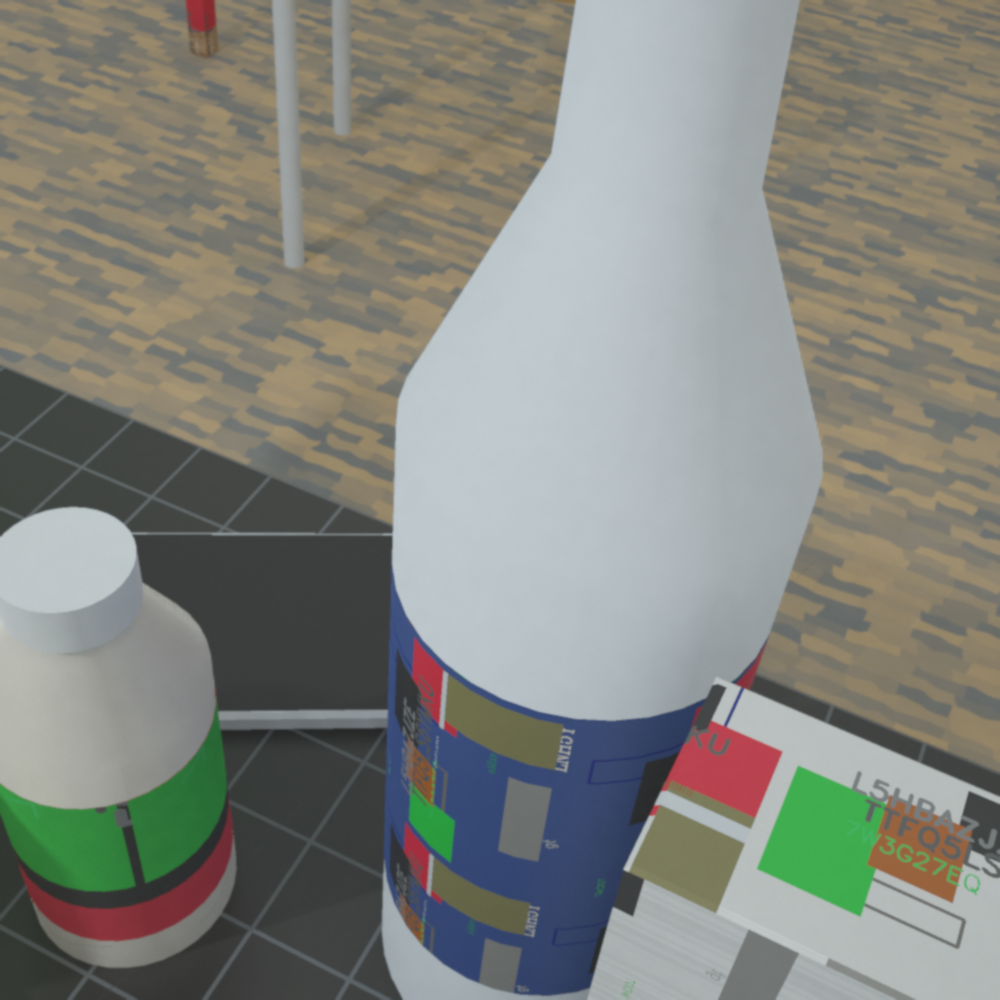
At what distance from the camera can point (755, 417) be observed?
0.204 m

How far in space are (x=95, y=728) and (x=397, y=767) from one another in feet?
0.215

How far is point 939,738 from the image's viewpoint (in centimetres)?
137.2

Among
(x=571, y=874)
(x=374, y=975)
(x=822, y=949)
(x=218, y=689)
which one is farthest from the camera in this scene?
(x=218, y=689)

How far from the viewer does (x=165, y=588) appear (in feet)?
1.412

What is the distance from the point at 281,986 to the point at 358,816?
0.179 feet

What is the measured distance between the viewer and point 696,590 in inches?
8.31

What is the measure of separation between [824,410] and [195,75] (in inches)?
48.74

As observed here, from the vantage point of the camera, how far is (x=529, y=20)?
8.194ft

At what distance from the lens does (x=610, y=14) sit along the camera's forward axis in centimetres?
17.1

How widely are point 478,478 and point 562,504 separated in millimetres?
15

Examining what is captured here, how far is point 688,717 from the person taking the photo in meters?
0.239

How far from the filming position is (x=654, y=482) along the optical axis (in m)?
0.201

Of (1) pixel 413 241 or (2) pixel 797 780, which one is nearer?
(2) pixel 797 780

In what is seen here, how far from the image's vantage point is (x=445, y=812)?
0.887 ft

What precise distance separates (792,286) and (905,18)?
3.369ft

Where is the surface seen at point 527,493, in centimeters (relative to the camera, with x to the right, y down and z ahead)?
(0.4, -0.1, 20.5)

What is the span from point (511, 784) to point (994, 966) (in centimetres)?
10.0

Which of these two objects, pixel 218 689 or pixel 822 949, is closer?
pixel 822 949

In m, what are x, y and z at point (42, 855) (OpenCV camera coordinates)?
(-0.108, 0.084, 0.311)

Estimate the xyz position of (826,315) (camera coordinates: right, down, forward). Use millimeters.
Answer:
(470, -266, 1892)

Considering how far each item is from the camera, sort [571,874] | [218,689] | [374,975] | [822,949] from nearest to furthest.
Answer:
[822,949]
[571,874]
[374,975]
[218,689]
